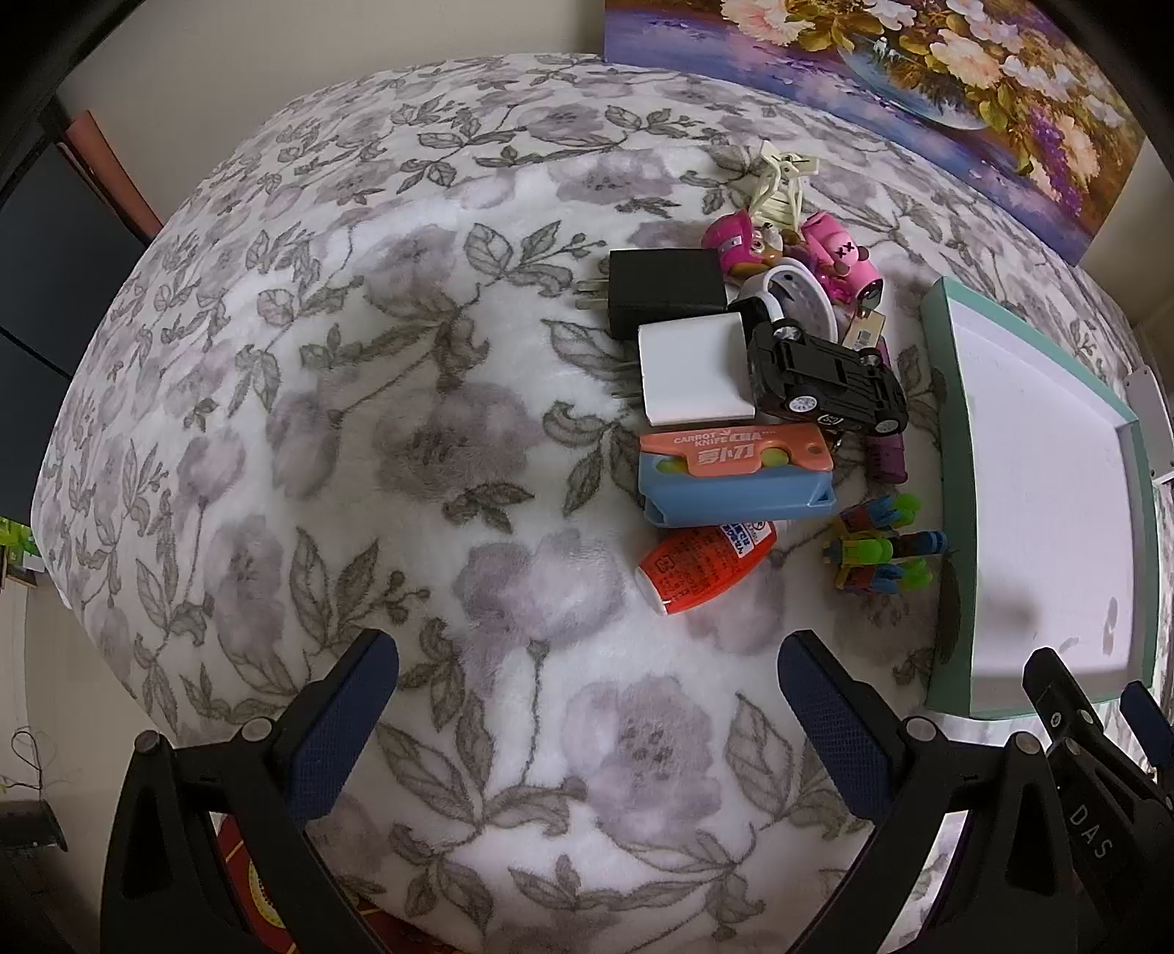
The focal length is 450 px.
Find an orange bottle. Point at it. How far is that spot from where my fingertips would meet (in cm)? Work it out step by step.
Where the fingertips would meet: pixel (584, 621), depth ≈ 13.1 cm
Orange bottle: pixel (695, 564), depth ≈ 15.5 cm
Forward = object depth − fingertip depth = 15.5 − 13.1 = 2.4 cm
Right of the fingertips ≈ 3.9 cm
Down from the fingertips ≈ -1.4 cm
Total distance = √(forward² + right² + down²) = √(2.4² + 3.9² + (-1.4)²) = 4.8 cm
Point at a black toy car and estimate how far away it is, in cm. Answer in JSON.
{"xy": [821, 382], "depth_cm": 13.9}
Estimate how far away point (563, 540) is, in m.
0.179
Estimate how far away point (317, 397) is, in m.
0.201
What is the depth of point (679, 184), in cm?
23.2
